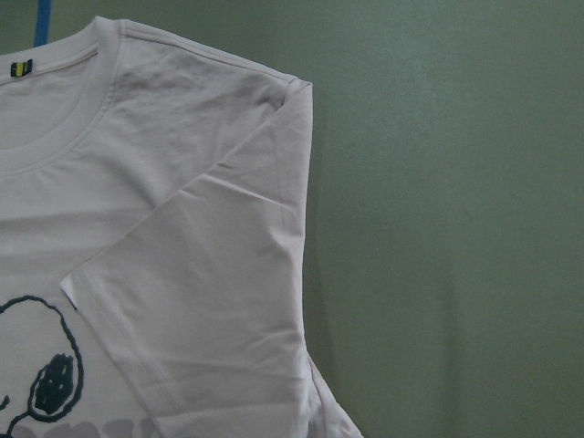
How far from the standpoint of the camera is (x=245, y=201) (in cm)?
27.4

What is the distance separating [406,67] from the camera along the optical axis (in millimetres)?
284

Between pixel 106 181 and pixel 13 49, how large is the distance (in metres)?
0.130

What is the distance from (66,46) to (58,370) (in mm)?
225

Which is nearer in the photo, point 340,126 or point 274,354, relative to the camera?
point 274,354

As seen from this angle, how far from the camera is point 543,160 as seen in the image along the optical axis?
0.267 metres

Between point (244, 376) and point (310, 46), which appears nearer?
point (244, 376)

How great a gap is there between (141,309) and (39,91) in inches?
6.89

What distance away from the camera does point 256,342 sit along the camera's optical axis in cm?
25.4

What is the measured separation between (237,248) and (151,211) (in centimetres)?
6.4

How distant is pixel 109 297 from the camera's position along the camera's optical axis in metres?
0.270

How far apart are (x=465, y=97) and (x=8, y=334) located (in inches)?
13.21

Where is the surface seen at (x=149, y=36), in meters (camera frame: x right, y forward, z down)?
(-0.103, 0.301, -0.129)

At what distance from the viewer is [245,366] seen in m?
0.253

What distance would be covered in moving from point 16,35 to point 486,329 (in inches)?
15.13

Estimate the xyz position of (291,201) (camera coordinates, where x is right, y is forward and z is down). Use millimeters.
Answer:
(-1, 270, -11)

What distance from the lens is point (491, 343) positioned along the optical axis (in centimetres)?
24.9

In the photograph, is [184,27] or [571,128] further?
[184,27]

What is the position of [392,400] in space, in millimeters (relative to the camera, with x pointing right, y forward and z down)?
(59, 248, 107)

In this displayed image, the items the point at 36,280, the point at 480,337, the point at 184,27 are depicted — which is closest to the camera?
the point at 480,337

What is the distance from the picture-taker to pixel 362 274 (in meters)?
0.262

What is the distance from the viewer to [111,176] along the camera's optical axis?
0.937 ft

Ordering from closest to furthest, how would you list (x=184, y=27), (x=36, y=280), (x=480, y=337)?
(x=480, y=337) → (x=36, y=280) → (x=184, y=27)
